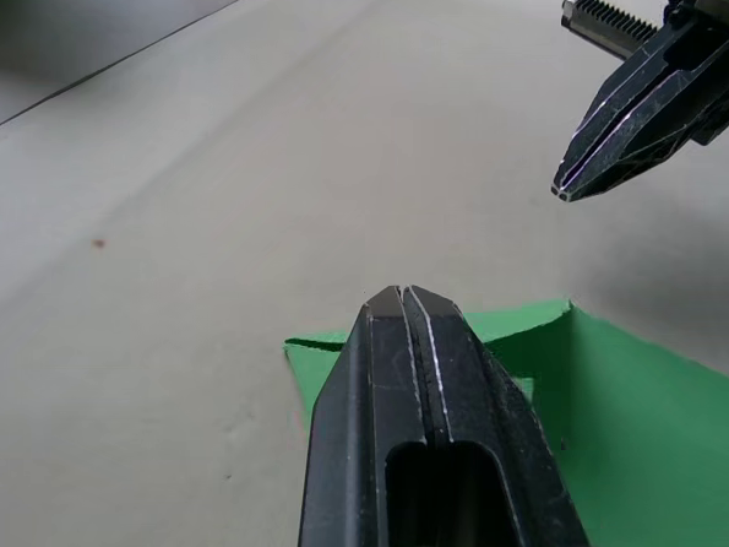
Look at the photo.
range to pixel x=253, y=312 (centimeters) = 14
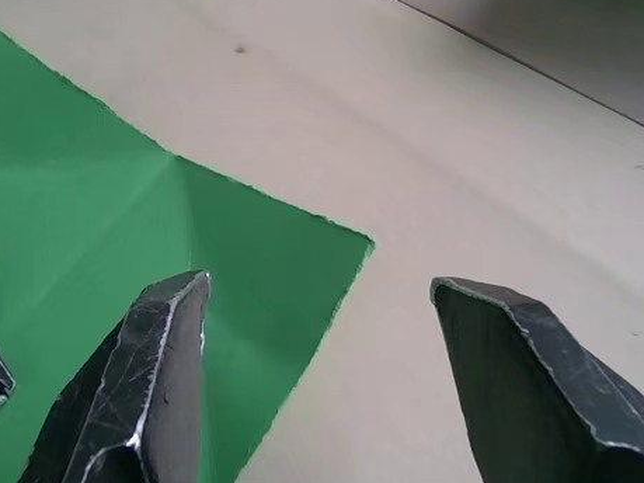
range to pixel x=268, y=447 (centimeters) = 12
